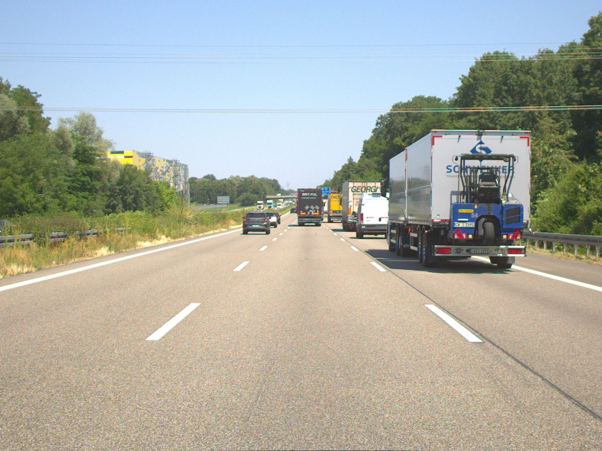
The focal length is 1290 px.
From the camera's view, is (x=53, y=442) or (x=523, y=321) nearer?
(x=53, y=442)

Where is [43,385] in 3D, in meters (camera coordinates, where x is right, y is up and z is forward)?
(-2.23, -1.37, 11.18)

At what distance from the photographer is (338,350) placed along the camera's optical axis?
13996 millimetres

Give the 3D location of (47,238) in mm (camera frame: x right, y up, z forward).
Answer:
(-7671, -391, 39166)

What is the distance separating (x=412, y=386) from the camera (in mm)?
11182

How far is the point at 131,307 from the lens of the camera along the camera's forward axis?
776 inches

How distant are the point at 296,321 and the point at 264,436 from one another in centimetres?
894

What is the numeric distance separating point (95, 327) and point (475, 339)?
4.96 m

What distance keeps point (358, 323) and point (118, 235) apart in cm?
3533

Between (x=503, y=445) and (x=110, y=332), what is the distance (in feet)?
27.2

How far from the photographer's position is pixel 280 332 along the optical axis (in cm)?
1603

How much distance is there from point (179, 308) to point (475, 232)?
12.1 m

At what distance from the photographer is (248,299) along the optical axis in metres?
21.9

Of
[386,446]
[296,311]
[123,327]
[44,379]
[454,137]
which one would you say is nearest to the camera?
[386,446]

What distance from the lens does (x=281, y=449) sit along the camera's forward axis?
8205mm

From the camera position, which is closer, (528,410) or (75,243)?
(528,410)

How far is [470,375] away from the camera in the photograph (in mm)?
11923

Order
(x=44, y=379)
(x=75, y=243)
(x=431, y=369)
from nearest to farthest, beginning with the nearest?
(x=44, y=379), (x=431, y=369), (x=75, y=243)

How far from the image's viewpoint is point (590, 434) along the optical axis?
8.83 meters

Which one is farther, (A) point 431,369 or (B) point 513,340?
(B) point 513,340

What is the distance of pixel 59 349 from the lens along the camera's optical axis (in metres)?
14.0

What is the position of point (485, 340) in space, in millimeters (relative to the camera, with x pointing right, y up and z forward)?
(2179, -1344, 15156)

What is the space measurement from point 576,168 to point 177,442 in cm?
6523
